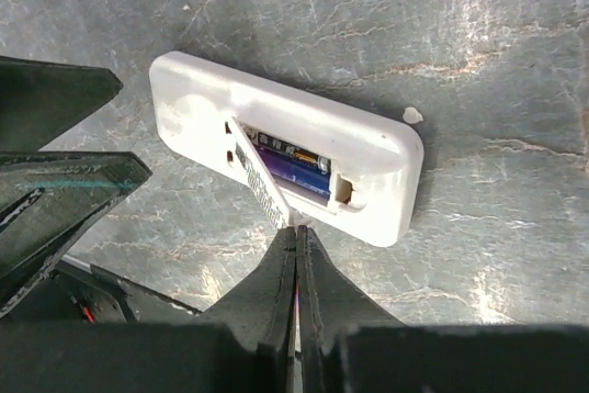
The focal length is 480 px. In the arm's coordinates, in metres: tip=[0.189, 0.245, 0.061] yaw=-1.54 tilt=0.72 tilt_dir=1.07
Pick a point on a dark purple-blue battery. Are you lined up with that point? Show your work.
Dark purple-blue battery: pixel (285, 169)
Where the gripper would land if it went straight down: (352, 192)
Gap right in the image ≈ -0.029 m
Gap up in the image ≈ 0.000 m
Image right, in the arm's axes = (cos(yaw), sin(yaw)) = (cos(-1.54), sin(-1.54)) = (0.031, -1.000)
Image up, in the arm's axes = (-sin(yaw), cos(yaw)) = (1.000, 0.031)
Move = gap right × image right + gap up × image up = -0.029 × (0.031, -1.000) + 0.000 × (1.000, 0.031) = (-0.001, 0.029) m
Goal = tip + move = (0.189, 0.245) + (-0.001, 0.029) = (0.188, 0.274) m
Length of the move = √((-0.001)² + 0.029²) = 0.029 m
Lined up (within 0.02 m)? 0.029 ≥ 0.02, so no
